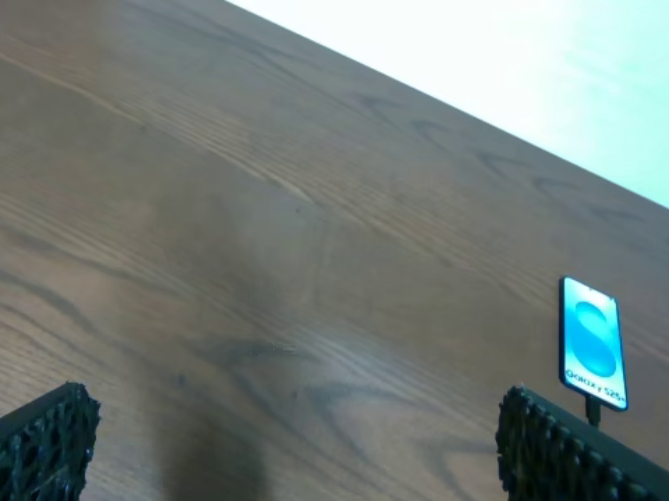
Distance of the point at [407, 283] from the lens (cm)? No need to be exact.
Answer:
50 centimeters
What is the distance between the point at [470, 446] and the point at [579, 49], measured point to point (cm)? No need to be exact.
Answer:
56 centimeters
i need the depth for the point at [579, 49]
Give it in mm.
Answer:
651 millimeters
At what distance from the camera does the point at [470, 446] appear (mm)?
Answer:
417 millimeters
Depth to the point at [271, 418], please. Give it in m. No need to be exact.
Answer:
0.37 meters
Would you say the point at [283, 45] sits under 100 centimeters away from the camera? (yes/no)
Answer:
yes
